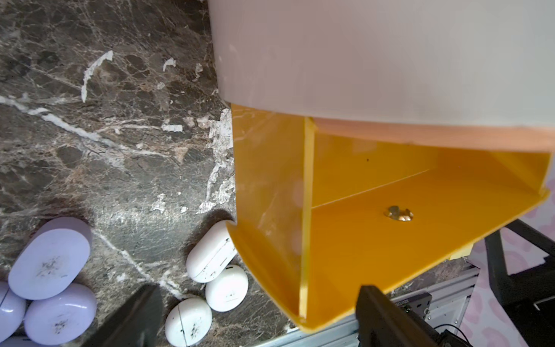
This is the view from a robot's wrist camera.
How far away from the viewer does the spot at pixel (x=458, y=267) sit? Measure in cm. 63.3 cm
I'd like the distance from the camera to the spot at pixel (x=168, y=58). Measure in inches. 7.9 in
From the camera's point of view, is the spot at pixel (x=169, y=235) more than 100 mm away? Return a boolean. true
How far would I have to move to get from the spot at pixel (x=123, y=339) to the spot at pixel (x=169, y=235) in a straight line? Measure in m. 0.194 m
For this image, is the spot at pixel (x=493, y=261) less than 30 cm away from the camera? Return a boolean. true
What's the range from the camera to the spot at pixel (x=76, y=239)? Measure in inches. 7.4 in
